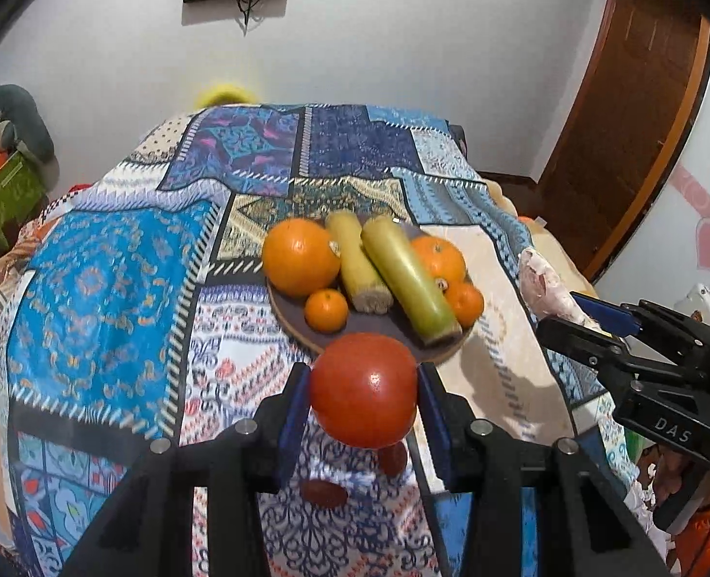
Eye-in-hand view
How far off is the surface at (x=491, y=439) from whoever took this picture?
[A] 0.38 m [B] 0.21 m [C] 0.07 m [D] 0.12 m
C
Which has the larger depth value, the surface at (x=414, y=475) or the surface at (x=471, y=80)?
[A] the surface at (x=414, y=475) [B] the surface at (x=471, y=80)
B
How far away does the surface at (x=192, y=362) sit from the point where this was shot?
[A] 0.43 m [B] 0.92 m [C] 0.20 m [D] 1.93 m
C
